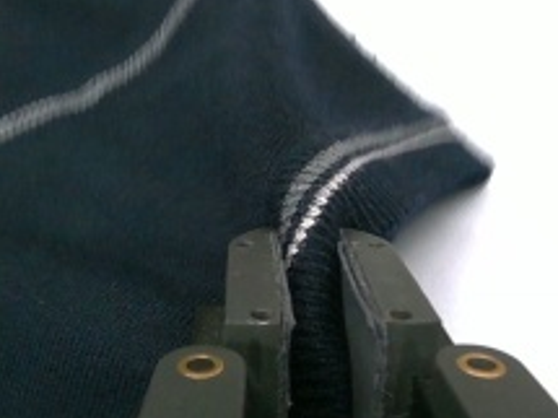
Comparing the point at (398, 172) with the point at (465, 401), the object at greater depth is the point at (398, 172).
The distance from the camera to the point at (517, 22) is 20.9 centimetres.
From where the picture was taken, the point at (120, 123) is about 18.6 centimetres away.
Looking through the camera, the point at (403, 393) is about 7.5 centimetres away.
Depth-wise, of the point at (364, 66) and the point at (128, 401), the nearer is the point at (128, 401).
